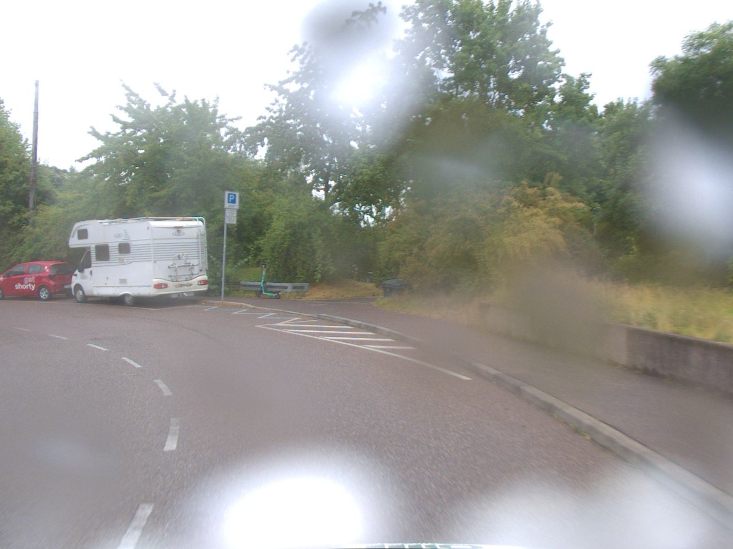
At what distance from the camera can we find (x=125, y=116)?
1298 inches

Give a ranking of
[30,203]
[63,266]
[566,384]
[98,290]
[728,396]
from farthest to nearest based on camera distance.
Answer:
[30,203], [63,266], [98,290], [566,384], [728,396]

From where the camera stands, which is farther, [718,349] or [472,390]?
[472,390]

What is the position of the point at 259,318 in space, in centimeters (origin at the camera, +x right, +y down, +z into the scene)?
(-297, 117, 2072)

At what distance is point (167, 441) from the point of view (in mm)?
6922

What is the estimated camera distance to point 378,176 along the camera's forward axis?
24.6 metres

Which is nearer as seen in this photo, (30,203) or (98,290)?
(98,290)

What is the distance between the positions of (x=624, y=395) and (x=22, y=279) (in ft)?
91.5

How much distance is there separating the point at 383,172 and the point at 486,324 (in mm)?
10350

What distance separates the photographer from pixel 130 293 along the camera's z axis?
2611 centimetres

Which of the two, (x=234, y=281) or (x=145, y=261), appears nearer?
(x=145, y=261)

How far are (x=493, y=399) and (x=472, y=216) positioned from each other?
32.7 feet

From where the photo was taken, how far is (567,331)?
12.0m

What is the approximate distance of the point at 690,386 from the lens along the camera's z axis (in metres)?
8.55

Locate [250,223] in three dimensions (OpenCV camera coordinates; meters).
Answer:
(-5.04, -2.10, 32.47)

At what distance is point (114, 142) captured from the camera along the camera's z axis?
3172cm

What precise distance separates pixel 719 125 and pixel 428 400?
2131 centimetres

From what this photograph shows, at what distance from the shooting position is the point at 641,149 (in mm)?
29194

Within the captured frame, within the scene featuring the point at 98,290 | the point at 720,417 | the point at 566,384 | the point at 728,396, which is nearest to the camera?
the point at 720,417

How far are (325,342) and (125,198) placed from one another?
20088 millimetres

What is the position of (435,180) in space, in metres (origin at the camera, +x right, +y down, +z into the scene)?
(2.38, -3.11, 25.41)

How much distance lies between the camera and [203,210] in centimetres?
3241

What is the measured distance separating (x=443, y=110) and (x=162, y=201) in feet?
47.4
